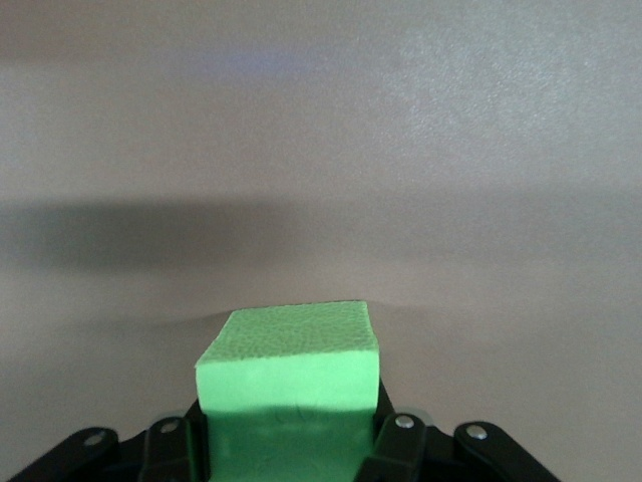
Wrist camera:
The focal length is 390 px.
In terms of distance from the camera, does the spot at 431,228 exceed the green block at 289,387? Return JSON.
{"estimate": true}
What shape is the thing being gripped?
A rectangular block
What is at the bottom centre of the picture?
It is a green block held between the gripper's black fingers.
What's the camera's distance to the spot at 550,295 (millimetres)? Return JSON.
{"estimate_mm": 174}
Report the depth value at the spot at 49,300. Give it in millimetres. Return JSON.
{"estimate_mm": 169}
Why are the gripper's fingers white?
They aren't white; they're black.
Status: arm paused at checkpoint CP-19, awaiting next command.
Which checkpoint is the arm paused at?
The arm is paused at checkpoint CP-19.
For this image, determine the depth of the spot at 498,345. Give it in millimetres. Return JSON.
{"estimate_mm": 179}
